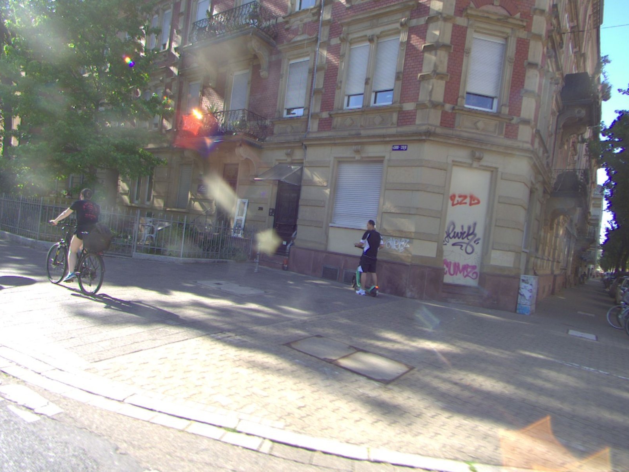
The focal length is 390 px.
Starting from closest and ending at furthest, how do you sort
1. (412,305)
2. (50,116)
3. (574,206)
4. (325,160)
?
(412,305) → (325,160) → (50,116) → (574,206)

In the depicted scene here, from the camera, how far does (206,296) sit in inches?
290

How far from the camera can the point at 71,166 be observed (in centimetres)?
1216

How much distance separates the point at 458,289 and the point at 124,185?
16695 mm

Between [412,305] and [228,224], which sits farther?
[228,224]

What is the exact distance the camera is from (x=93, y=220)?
6.47 m

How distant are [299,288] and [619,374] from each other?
6295 mm

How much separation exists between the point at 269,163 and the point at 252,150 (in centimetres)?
80

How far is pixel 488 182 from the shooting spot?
1095cm

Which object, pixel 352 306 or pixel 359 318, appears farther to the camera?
pixel 352 306

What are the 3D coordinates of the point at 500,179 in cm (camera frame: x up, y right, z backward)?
(152, 517, -1085)

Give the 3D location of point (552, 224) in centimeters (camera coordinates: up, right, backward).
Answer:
(50, 1118, -1833)

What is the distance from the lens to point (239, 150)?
13.6 metres

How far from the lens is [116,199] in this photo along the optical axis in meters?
20.3

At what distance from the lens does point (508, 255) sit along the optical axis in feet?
35.8

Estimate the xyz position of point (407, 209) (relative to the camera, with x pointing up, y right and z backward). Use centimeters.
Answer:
(71, 254, -1068)

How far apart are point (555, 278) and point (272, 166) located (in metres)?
16.2

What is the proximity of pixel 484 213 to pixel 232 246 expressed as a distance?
26.5ft

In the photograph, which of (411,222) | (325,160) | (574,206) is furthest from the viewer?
(574,206)

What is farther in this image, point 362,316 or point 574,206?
point 574,206

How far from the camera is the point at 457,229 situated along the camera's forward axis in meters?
10.8

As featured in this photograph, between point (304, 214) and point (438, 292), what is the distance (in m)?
4.86

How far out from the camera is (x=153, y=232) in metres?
16.4
